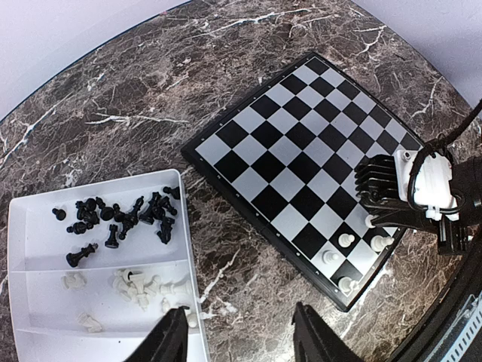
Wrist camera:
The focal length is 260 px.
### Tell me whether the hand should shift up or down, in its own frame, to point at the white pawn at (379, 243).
Down.

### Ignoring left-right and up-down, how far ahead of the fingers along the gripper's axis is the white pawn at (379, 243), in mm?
157 mm.

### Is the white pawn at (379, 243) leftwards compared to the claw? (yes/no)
No.

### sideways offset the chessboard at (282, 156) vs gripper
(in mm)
Right 55 mm.

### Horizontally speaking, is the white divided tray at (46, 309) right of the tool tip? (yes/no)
No.

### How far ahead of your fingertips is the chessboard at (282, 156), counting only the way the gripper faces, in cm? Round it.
24 cm.

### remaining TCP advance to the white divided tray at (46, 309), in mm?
100 mm.

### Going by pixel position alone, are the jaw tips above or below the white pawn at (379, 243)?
Below.

